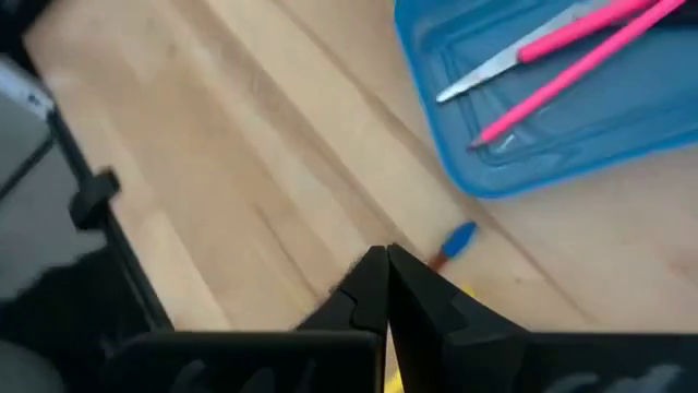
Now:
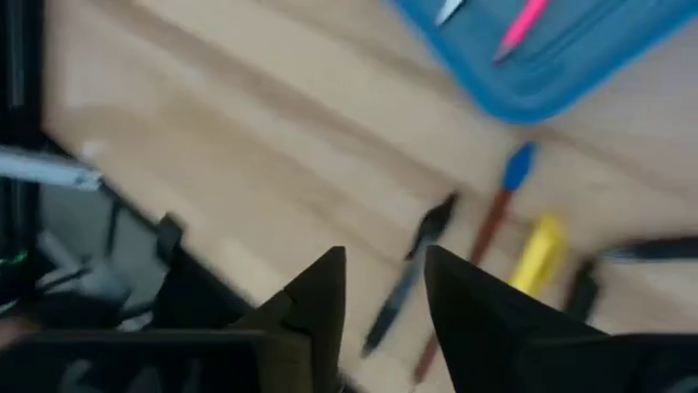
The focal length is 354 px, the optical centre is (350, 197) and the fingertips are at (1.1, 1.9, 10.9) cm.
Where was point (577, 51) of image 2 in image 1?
[540, 159]
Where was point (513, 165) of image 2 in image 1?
[454, 236]
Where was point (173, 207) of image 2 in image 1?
[115, 163]
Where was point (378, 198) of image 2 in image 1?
[327, 227]
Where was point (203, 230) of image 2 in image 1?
[135, 197]
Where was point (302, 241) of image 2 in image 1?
[237, 245]
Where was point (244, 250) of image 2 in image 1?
[171, 232]
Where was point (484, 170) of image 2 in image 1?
[428, 233]
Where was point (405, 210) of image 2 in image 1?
[347, 247]
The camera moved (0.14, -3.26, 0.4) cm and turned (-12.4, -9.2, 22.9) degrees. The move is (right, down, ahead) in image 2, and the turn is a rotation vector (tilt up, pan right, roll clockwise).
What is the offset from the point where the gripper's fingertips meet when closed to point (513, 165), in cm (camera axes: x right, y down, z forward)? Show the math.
Match in image 1: (454, 236)
Lens distortion: small
Without the rotation = (454, 236) rotated by (12.4, 9.2, -22.9) degrees = (512, 102)
Disparity in y = 102 - 165 = -63 px
Pixels from centre = 102 - 197 = -95 px
Depth = (focal length * move down - pixels from centre * move ahead) / disparity = (354 * (-3.26) - (-95) * 0.4) / (-63) = (-1154.04 - (-38)) / (-63) = -1116.04 / (-63) = 17.7 cm
Right of the camera = (x - centre x) * depth / focal length = (513 - 350) * 17.7 / 354 = 8.2 cm
Down from the camera = (y - centre y) * depth / focal length = (165 - 197) * 17.7 / 354 = -1.6 cm
From the fingertips = (right, down, depth) - fingertips = (8.2, -1.6, 17.7) - (1.1, 1.9, 10.9) = (7.1, -3.5, 6.8) cm
Between the fingers? no
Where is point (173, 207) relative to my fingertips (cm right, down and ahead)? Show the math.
Match in image 1: (115, 163)
Lens distortion: small
Without the rotation = (115, 163) rotated by (12.4, 9.2, -22.9) degrees = (176, 170)
Disparity in y = 170 - 207 = -37 px
Pixels from centre = 170 - 197 = -27 px
Depth = (focal length * move down - pixels from centre * move ahead) / disparity = (354 * (-3.26) - (-27) * 0.4) / (-37) = (-1154.04 - (-10.8)) / (-37) = -1143.24 / (-37) = 30.9 cm
Right of the camera = (x - centre x) * depth / focal length = (173 - 350) * 30.9 / 354 = -15.5 cm
Down from the camera = (y - centre y) * depth / focal length = (207 - 197) * 30.9 / 354 = 0.9 cm
From the fingertips = (right, down, depth) - fingertips = (-15.5, 0.9, 30.9) - (1.1, 1.9, 10.9) = (-16.6, -1.0, 20.0) cm
Between the fingers? no
